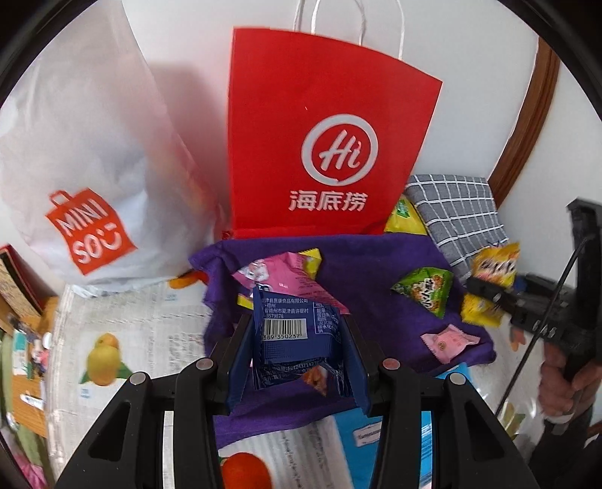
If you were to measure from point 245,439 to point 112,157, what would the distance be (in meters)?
0.26

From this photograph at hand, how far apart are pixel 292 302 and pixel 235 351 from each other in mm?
43

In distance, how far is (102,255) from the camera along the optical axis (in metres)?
0.18

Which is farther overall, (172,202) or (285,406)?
(172,202)

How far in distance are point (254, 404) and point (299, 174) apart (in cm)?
22.3

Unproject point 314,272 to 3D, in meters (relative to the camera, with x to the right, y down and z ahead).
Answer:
(0.021, 0.013, 0.269)

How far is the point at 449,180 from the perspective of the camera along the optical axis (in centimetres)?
38.6

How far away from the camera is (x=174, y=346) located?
0.21m

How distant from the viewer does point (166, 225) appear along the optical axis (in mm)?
199

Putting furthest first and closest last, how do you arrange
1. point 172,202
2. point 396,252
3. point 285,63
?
point 396,252
point 172,202
point 285,63

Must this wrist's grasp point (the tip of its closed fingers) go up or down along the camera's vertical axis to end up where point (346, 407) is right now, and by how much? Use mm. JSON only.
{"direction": "down", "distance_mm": 85}

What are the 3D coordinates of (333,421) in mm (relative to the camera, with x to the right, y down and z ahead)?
(27, 119, 139)

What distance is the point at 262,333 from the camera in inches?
3.96

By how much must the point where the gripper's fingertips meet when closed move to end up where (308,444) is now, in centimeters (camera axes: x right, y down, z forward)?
(1.2, 13.5, 3.4)

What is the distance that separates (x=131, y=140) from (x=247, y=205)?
144 millimetres

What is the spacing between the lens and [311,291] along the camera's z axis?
216 mm

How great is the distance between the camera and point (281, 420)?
0.15m

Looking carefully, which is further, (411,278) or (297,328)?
(411,278)

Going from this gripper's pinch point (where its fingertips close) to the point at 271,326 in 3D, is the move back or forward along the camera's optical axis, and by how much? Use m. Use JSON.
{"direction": "back", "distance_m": 0.027}

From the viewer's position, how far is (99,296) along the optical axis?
223mm

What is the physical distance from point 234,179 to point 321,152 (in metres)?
0.09

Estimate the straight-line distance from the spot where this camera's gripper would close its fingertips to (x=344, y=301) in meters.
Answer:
0.16

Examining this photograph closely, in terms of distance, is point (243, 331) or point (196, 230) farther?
point (196, 230)

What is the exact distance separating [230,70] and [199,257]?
0.642 ft

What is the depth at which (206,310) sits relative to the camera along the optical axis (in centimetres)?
24.4

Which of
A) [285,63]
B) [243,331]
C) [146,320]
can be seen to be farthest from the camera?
[146,320]

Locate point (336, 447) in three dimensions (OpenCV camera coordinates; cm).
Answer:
(3.0, 14.0, 13.1)
